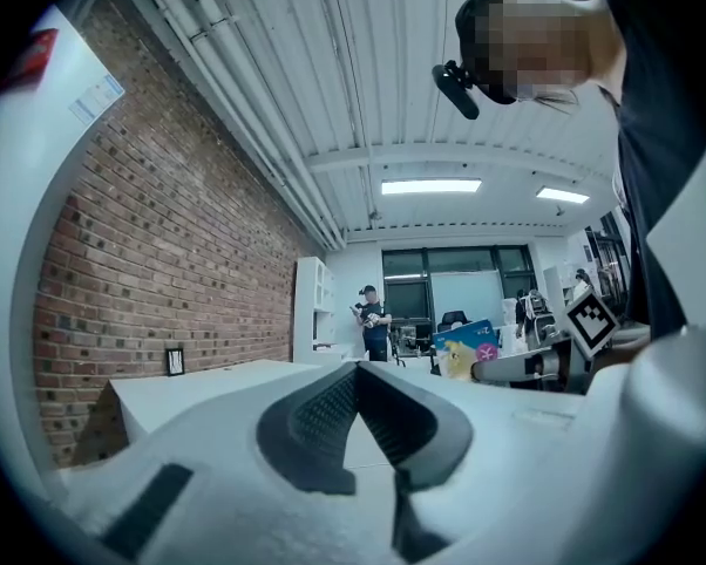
[INFO] camera-nearest of pixel (x=283, y=339) and pixel (x=432, y=223): Pixel (x=283, y=339).
[INFO] pixel (x=265, y=129) depth: 1.18 meters.
[INFO] pixel (x=415, y=279) range from camera: 3.49 meters.
[INFO] pixel (x=419, y=242) distance to camera: 3.35 meters.
[INFO] depth reading for pixel (x=216, y=204): 1.02 meters.
[INFO] d(pixel (x=265, y=129), pixel (x=411, y=327)): 3.76 meters.
